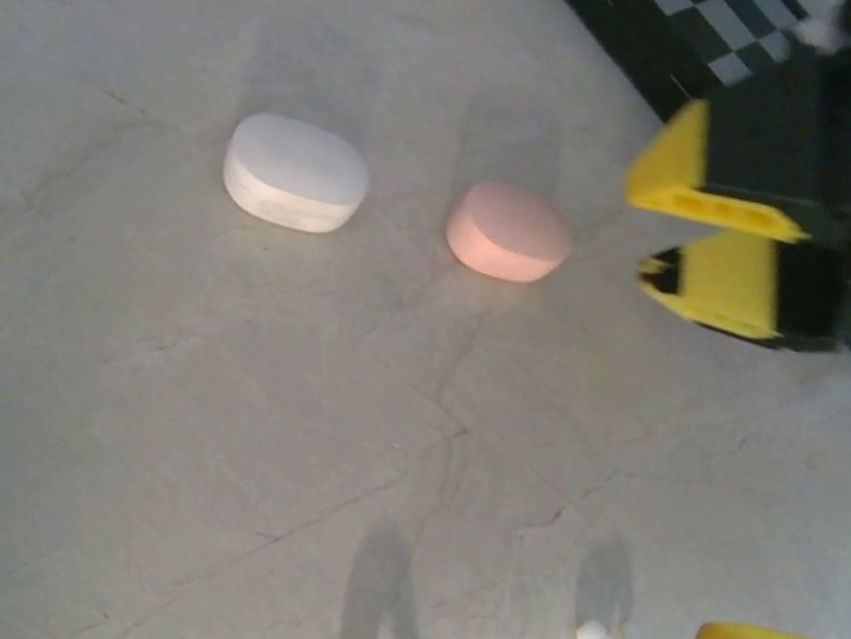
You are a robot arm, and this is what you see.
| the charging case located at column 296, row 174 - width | 6 cm |
